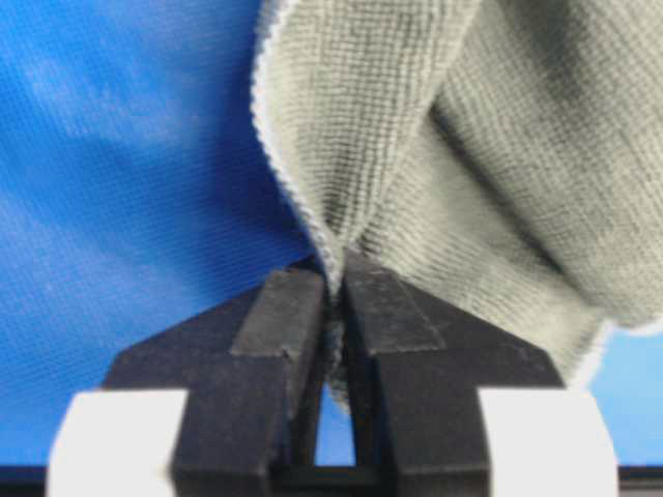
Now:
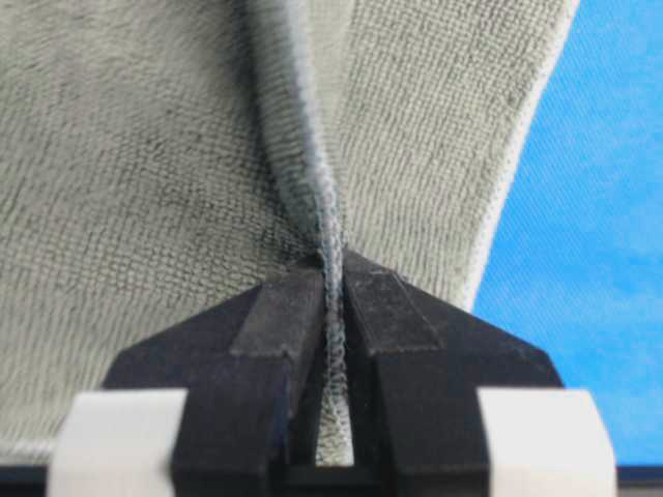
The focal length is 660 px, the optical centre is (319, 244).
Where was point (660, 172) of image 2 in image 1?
out of view
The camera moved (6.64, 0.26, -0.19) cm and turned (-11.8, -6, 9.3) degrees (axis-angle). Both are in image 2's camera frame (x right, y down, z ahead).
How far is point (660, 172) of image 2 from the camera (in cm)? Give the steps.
Same point in image 1: out of view, so can't triangulate
Depth by eye ≈ 18.7 cm
